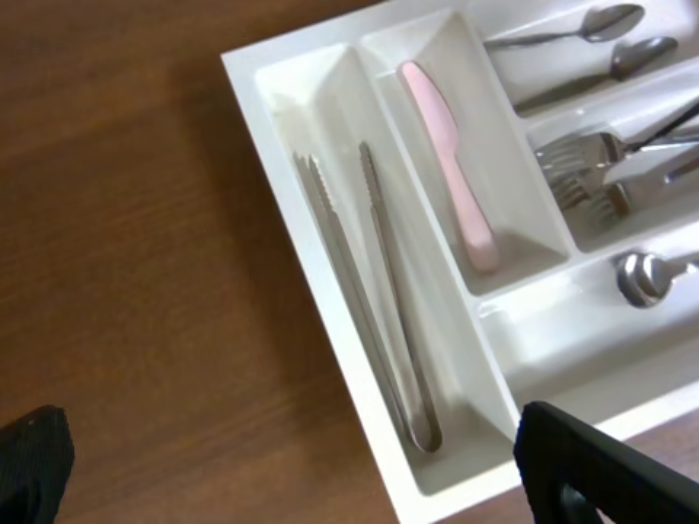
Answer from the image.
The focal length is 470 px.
Wrist-cam up/down from the gripper axis toward the pink knife at 433,106: up
the spoon at 610,22 in-plane fingertip correction: 25.6 centimeters to the right, 8.1 centimeters up
viewer distance to the pink knife at 433,106: 37.2 centimeters
the pink knife at 433,106 horizontal offset from tool tip: 10.7 centimeters to the right
distance from fingertips to the fork at 573,157: 36.7 centimeters
